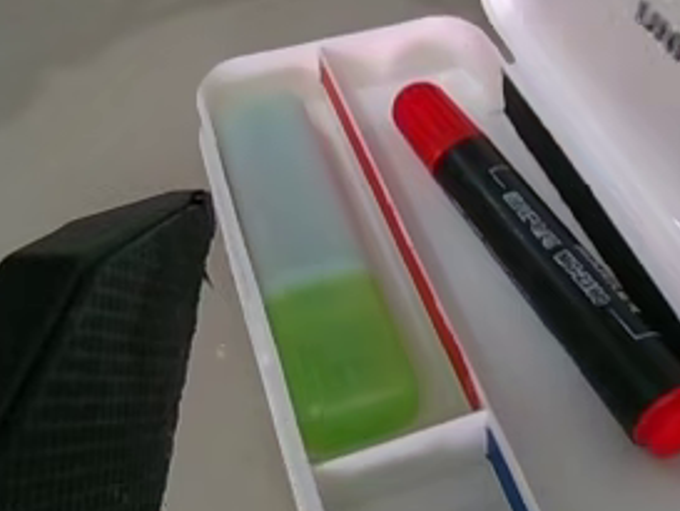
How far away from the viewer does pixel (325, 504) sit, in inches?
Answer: Approx. 8.3in.
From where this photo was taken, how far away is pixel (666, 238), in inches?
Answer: Approx. 9.4in.
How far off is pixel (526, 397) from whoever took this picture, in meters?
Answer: Approx. 0.227m.
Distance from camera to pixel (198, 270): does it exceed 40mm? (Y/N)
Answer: Y.
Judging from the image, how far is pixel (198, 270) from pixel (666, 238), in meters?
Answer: Approx. 0.169m.
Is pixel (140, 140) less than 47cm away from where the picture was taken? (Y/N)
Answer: Y.
